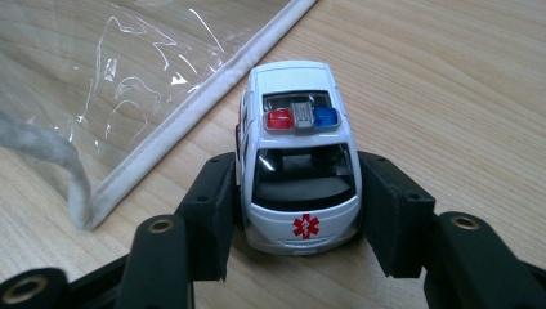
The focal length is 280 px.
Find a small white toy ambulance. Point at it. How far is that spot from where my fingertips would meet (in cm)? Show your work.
Where the fingertips would meet: at (294, 175), depth ≈ 11.2 cm
Small white toy ambulance: at (296, 148), depth ≈ 8.0 cm
Forward = object depth - fingertip depth = 8.0 - 11.2 = -3.2 cm
Right of the fingertips ≈ -0.2 cm
Down from the fingertips ≈ -1.0 cm
Total distance = sqrt(forward^2 + right^2 + down^2) = sqrt((-3.2)^2 + (-0.2)^2 + (-1.0)^2) = 3.4 cm
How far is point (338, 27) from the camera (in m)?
0.168
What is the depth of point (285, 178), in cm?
8.1
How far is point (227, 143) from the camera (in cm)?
12.6
